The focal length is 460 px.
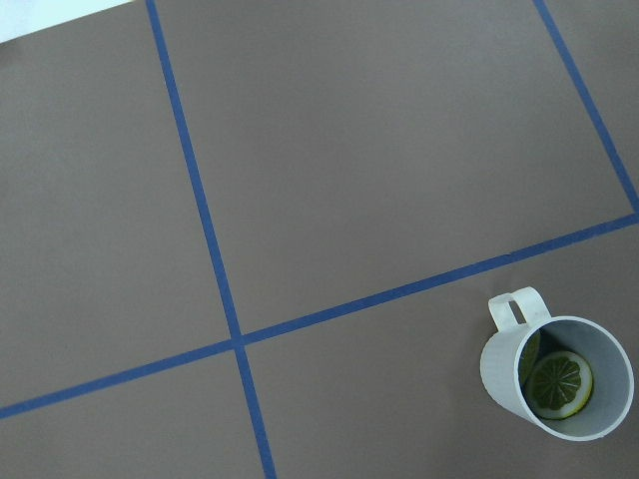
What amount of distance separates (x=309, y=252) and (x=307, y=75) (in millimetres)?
189

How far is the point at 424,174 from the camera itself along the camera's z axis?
45.8 cm

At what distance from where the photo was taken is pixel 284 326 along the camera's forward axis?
0.44m

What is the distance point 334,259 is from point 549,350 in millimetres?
204

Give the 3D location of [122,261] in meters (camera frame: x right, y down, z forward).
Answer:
(-0.194, 0.019, 0.456)

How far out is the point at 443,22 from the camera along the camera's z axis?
1.609ft

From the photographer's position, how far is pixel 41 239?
0.47 m

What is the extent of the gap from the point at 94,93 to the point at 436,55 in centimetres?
36.5

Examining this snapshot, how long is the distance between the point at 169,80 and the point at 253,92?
9.2 cm

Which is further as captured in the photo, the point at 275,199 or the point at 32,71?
the point at 32,71

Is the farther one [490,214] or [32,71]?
[32,71]

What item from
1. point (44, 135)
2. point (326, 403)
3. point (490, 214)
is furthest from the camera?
point (44, 135)

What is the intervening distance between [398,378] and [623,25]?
43.0cm

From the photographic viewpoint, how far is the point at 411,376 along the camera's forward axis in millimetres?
422

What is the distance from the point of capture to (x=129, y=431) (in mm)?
424

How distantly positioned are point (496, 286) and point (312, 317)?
17.5 centimetres

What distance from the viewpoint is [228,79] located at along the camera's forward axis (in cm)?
49.0

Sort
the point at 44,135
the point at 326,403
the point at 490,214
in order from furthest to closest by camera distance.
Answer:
the point at 44,135 → the point at 490,214 → the point at 326,403

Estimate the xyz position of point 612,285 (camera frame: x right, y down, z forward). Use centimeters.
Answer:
(27.1, 4.0, 42.9)

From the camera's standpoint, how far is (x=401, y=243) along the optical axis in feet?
1.46

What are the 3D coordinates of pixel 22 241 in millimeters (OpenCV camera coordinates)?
(-299, 0, 466)

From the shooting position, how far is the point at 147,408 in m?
0.43

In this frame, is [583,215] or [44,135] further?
[44,135]
